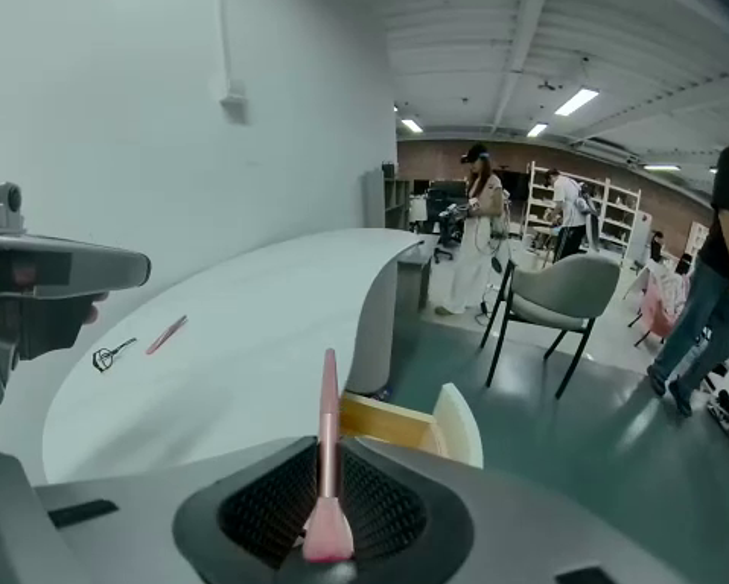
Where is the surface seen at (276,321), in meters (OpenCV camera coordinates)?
(-0.148, 0.048, 0.366)

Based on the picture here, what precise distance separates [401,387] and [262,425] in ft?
3.591

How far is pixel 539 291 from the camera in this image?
88.6cm

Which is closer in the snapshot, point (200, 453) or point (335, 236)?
point (200, 453)

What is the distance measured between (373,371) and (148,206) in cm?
106.4

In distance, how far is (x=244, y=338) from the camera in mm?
322

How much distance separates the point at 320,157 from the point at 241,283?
3.030 feet

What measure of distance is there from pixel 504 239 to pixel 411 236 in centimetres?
167.7

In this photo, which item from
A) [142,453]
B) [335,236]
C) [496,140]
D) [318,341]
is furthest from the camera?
[496,140]

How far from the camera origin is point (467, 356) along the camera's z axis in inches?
54.55

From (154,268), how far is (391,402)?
1.133 meters

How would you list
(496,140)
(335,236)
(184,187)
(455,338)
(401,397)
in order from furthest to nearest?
(496,140) → (455,338) → (401,397) → (335,236) → (184,187)

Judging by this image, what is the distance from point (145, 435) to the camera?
0.153 m

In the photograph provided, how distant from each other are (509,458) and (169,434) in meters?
1.196

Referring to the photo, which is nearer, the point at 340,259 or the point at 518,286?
the point at 340,259

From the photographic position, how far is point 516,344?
1.482 meters

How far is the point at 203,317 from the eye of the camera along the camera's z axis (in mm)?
380

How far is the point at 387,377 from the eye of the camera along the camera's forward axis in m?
1.161

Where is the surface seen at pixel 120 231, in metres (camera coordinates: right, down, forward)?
(-0.601, -0.181, 0.395)

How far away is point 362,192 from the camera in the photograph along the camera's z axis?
1648 mm

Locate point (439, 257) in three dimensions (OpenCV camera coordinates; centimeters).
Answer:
(125.9, -58.7, 391.3)

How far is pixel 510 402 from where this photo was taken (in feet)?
3.456

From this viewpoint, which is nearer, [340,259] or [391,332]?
[340,259]
